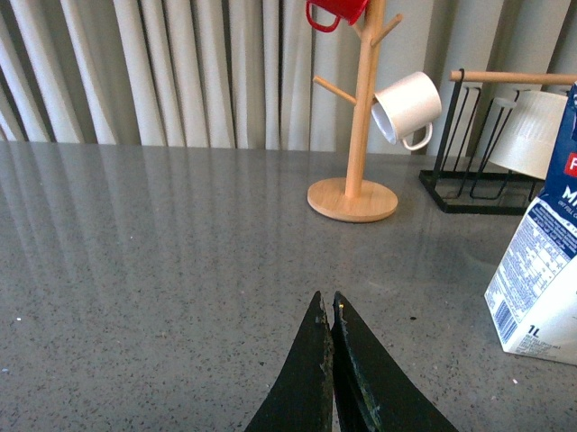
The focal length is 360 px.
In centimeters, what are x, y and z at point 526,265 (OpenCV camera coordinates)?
(18.6, 3.4, 27.8)

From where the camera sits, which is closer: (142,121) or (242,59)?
(242,59)

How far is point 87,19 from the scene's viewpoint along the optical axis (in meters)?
0.616

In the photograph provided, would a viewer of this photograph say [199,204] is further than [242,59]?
No

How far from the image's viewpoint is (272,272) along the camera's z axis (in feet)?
1.222

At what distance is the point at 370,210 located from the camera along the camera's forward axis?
0.476m

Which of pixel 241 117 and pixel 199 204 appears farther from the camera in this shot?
pixel 241 117

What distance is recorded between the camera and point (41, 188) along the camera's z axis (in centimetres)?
53.2

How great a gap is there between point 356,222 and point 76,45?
580 mm

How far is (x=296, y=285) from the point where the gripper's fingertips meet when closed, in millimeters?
256

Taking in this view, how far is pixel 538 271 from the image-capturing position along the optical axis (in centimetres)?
26.3

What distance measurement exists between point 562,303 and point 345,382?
0.243 m

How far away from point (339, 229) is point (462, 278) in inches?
5.94

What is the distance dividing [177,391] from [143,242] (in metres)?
0.209

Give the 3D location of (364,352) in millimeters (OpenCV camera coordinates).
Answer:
(16, 27, 74)

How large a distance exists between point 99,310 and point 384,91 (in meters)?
0.391

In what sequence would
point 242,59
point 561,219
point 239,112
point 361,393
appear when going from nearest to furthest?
point 361,393, point 561,219, point 242,59, point 239,112

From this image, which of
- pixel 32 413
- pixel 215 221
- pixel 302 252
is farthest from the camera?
pixel 215 221

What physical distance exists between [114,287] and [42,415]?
12.9cm

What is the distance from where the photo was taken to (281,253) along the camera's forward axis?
40.3 cm

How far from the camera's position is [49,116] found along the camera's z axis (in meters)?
0.706

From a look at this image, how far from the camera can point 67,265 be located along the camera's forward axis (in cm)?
36.9

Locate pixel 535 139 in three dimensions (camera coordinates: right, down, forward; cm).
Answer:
(30.1, -10.0, 43.6)

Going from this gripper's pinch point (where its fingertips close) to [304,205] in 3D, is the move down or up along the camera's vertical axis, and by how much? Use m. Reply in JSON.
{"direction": "up", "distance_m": 0.044}

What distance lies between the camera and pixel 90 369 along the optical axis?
260 millimetres

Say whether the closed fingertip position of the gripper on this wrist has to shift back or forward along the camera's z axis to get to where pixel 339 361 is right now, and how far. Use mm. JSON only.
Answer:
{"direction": "back", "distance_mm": 23}

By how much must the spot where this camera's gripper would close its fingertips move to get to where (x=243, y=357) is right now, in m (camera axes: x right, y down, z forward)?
(-0.043, 0.083, 0.174)
